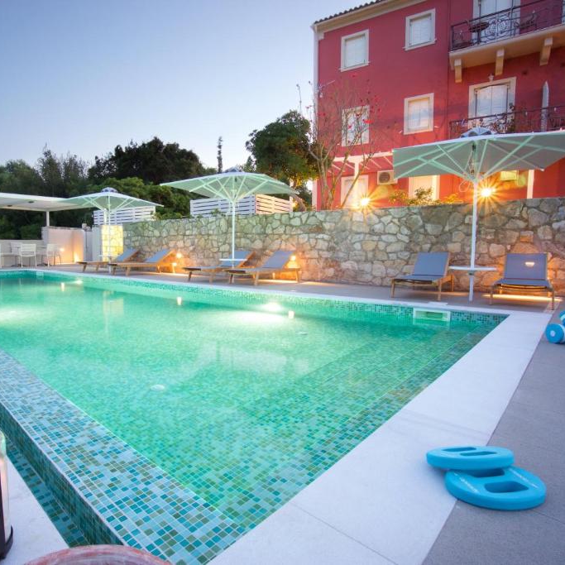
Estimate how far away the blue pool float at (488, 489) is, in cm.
152.7
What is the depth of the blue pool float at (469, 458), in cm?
164.7
